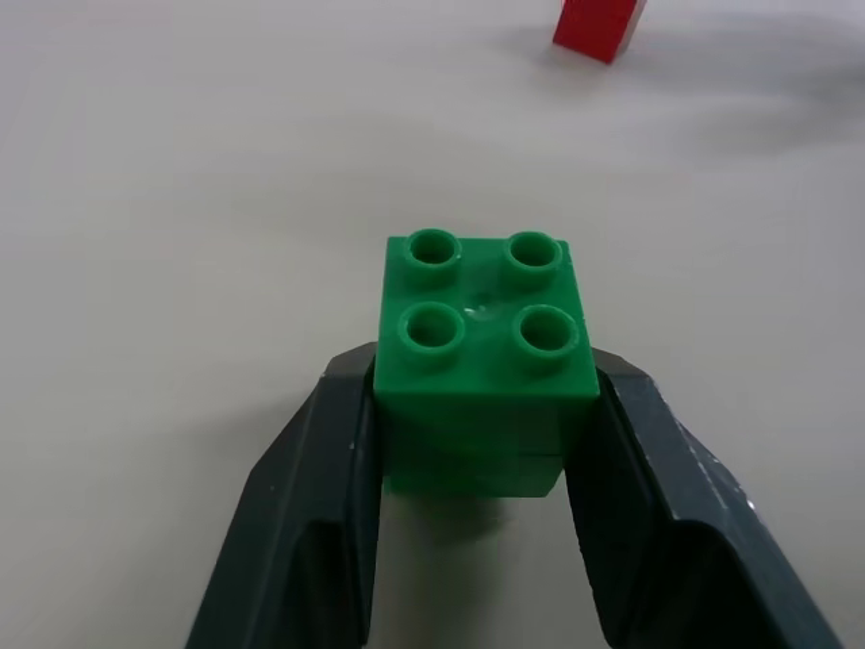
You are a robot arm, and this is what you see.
- For a two-finger grasp, how wide is the green cube at pixel [485, 354]?
Options: 2.8 inches | 1.2 inches | 1.9 inches | 0.8 inches
- 1.2 inches
- Estimate the actual length of the green cube at pixel [485, 354].
Options: 0.9 inches | 1.9 inches
- 1.9 inches
- Can you tell how far the green cube at pixel [485, 354] is from the camera?
Options: 3.0 inches | 6.1 inches | 0.7 inches | 1.4 inches
- 3.0 inches
